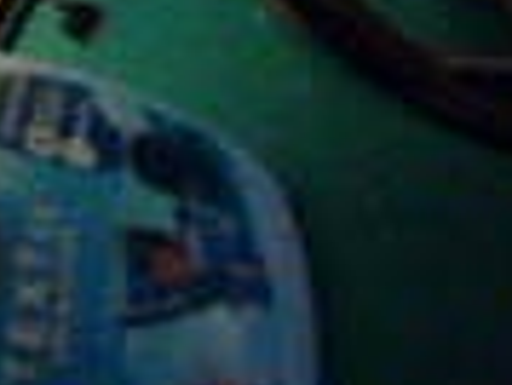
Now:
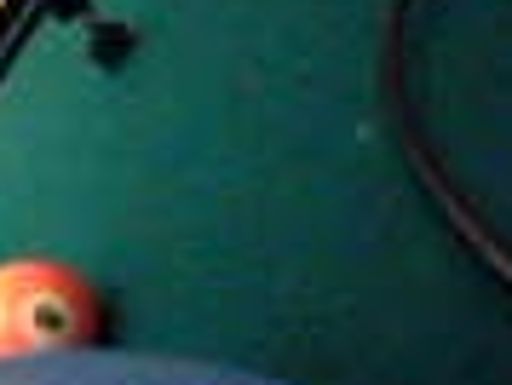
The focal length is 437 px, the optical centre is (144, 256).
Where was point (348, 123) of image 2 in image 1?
[250, 14]
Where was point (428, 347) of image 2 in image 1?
[310, 137]
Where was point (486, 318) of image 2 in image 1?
[347, 100]
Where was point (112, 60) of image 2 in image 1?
[81, 33]
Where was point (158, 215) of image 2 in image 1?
hidden
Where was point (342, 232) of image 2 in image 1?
[246, 87]
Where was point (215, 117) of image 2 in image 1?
[160, 47]
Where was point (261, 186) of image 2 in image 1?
[192, 81]
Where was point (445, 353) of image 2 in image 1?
[323, 136]
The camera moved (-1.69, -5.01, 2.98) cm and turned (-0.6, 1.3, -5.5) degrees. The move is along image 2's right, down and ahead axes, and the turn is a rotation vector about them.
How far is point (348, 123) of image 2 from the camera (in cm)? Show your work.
In image 1: (250, 14)
Lens distortion: too large to triangulate
Depth by eye ≈ 12.2 cm
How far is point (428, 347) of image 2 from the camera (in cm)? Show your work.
In image 1: (310, 137)
Lens distortion: too large to triangulate
Depth by eye ≈ 8.5 cm
